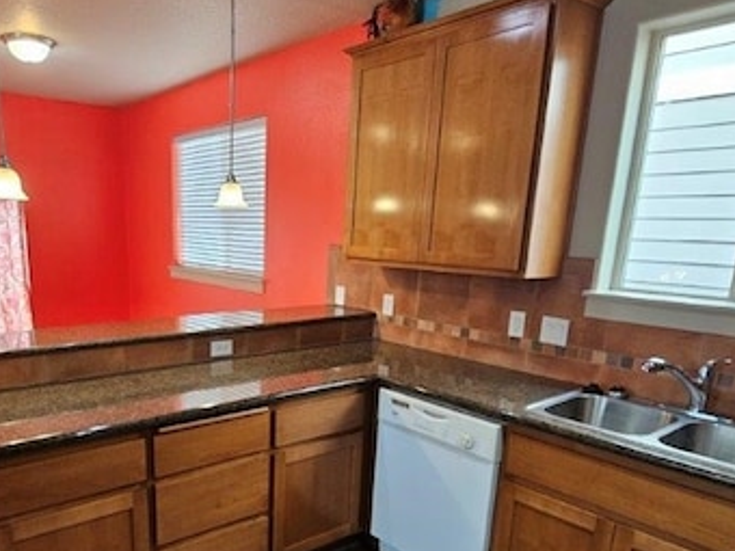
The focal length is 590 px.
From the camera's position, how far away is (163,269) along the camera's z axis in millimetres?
5226

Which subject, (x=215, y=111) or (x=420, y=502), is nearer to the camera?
(x=420, y=502)

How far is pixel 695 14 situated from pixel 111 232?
15.8ft

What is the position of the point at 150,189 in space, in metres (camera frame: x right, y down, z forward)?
(-1.98, -0.76, 5.26)

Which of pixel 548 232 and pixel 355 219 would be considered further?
pixel 355 219

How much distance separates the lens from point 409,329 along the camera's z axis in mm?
3161

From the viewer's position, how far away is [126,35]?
3476 millimetres

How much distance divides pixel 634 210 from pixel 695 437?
2.87 ft

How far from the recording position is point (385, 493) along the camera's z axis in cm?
253

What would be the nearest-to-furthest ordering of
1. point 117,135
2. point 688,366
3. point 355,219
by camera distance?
point 688,366 < point 355,219 < point 117,135

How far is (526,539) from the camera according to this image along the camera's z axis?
2102mm

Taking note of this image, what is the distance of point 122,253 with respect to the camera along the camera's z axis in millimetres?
5673

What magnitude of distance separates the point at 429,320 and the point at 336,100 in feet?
4.48

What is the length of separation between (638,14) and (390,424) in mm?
1751

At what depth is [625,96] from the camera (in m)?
2.49

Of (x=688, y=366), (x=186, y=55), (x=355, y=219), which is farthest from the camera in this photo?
(x=186, y=55)

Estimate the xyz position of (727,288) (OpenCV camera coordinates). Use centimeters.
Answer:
(122, 7, 234)

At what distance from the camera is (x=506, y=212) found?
2476mm

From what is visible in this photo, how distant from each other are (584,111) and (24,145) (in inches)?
178

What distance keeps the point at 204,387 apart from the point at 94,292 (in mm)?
3887

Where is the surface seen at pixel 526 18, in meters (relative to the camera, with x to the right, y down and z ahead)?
(0.53, -0.89, 2.41)

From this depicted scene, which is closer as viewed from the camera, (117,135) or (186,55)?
(186,55)

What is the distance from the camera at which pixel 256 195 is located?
4074 mm
